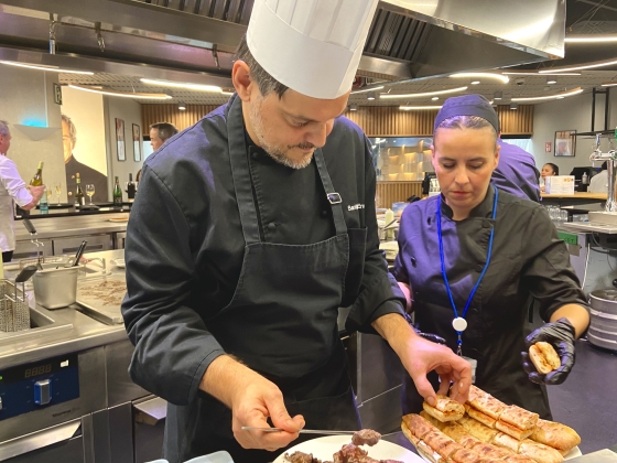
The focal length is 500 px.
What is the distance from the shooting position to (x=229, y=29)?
2.20 metres

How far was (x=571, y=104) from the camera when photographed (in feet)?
42.8

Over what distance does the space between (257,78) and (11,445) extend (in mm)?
1554

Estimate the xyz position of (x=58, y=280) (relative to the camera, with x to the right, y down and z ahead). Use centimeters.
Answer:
(-106, 21, 215)

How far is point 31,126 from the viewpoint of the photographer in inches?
271

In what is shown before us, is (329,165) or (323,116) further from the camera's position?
(329,165)

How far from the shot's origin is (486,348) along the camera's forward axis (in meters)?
1.76

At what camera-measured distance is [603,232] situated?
4.09 meters

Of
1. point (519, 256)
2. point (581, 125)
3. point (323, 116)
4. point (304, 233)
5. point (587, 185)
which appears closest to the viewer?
point (323, 116)

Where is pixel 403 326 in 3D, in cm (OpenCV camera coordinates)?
(26, 26, 137)

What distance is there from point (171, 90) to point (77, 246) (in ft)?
20.7

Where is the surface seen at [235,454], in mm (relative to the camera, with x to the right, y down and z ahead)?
(-182, 556, 1248)

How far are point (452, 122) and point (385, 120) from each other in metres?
12.6

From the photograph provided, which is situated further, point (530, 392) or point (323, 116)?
point (530, 392)

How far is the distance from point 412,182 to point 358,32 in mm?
13449

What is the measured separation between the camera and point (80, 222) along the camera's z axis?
562 cm

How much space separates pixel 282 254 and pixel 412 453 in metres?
0.55

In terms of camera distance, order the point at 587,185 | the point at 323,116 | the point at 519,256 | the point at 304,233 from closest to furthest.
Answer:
the point at 323,116 → the point at 304,233 → the point at 519,256 → the point at 587,185

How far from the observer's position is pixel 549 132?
45.2 feet

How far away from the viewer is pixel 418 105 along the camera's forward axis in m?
13.4

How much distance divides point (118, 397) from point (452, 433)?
52.3 inches

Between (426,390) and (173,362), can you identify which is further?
(426,390)

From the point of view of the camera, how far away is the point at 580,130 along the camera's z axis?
1281 cm
